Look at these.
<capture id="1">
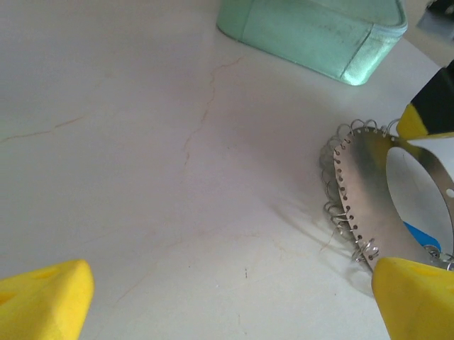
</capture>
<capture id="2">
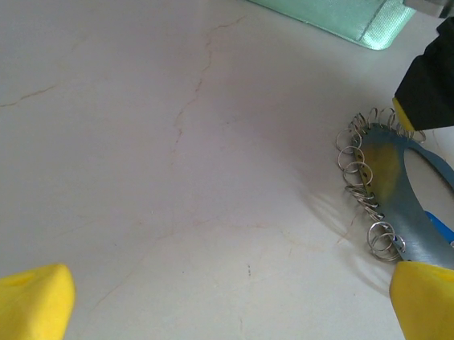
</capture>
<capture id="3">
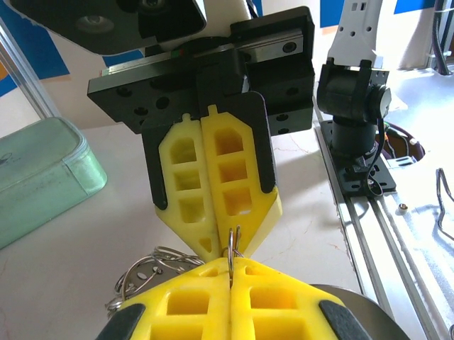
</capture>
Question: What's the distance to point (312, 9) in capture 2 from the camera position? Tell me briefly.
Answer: 37.0 cm.

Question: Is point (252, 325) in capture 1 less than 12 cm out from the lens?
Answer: No.

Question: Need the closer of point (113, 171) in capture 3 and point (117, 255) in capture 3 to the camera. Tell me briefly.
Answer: Point (117, 255) in capture 3 sits closer.

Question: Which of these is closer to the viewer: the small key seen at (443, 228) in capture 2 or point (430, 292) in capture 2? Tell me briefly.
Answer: Point (430, 292) in capture 2, I think.

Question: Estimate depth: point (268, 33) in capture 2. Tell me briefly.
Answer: Point (268, 33) in capture 2 sits about 36.0 cm away.

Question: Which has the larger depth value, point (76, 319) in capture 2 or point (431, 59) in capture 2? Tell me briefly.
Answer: That would be point (431, 59) in capture 2.

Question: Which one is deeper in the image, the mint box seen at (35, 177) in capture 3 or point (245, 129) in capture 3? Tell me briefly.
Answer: It would be the mint box seen at (35, 177) in capture 3.

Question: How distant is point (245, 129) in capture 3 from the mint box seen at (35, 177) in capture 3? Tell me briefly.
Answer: About 44.8 cm, straight-line.

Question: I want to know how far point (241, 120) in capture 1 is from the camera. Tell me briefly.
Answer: Somewhere near 31.6 cm.

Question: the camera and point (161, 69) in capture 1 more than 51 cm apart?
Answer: No.

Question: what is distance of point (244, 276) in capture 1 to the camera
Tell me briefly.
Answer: The camera is 21.6 cm from point (244, 276) in capture 1.

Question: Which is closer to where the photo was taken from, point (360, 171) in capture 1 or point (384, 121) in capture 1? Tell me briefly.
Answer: Point (360, 171) in capture 1 sits closer.

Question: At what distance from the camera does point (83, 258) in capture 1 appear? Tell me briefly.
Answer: Point (83, 258) in capture 1 sits about 19.5 cm away.

